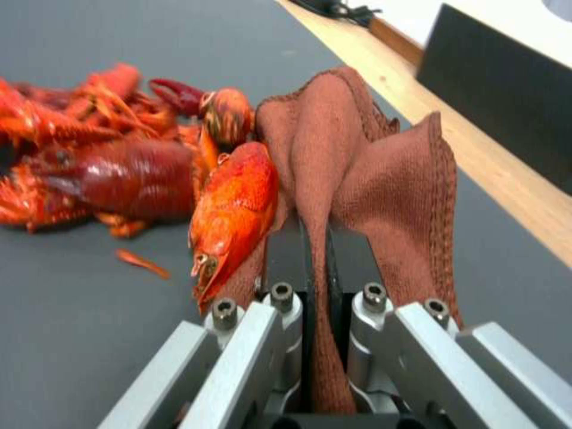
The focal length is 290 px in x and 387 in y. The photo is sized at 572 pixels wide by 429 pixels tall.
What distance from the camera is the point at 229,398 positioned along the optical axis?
0.194 feet

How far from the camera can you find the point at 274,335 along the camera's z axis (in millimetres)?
76

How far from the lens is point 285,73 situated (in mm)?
298

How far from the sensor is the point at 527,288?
0.190m

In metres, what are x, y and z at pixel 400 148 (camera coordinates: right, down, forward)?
(0.059, -0.028, 0.150)

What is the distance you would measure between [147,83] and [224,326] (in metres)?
0.182

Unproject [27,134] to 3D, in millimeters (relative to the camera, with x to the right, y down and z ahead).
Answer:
(-118, -29, 132)

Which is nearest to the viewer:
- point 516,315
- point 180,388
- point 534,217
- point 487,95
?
point 180,388

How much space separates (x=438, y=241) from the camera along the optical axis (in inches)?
5.63

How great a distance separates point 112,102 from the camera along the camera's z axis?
163 millimetres

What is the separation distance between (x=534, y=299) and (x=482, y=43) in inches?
11.22

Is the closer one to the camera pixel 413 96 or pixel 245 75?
pixel 245 75

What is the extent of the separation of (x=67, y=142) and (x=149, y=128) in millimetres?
42

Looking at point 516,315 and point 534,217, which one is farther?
point 534,217

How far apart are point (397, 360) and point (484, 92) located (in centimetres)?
39.7

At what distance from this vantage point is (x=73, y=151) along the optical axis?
137 millimetres

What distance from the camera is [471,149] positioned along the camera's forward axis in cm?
32.9

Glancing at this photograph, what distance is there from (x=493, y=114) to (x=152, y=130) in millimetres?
395

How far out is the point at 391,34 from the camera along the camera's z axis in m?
0.527

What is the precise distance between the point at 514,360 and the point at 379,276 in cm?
3.8

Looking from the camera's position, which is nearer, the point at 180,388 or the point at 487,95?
the point at 180,388

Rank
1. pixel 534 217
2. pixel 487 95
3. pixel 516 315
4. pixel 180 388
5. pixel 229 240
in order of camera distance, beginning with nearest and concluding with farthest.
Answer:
pixel 180 388
pixel 229 240
pixel 516 315
pixel 534 217
pixel 487 95

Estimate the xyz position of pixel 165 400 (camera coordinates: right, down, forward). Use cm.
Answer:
(-2.6, 2.9, 6.3)
